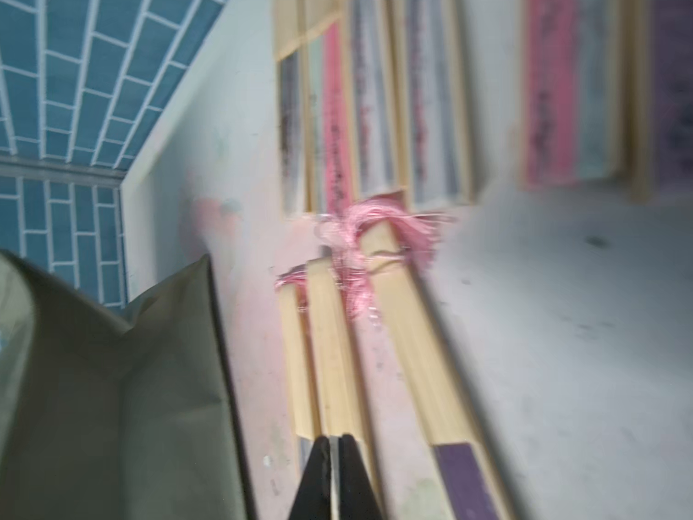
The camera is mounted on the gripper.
How much is the distance from the point at (289, 450) to the point at (584, 269)? Measure in centimetres. Round it. About 23 cm
How much is the distance from the point at (194, 239) to the point at (585, 87)? Measure in centimetres. Round it. About 39 cm
How much is the distance from the point at (300, 423) to the point at (417, 492)? Measure in centimetres. Round it. About 9 cm
What's the depth of the point at (585, 87) in this frame? Measure in centimetres. Round it. About 11 cm
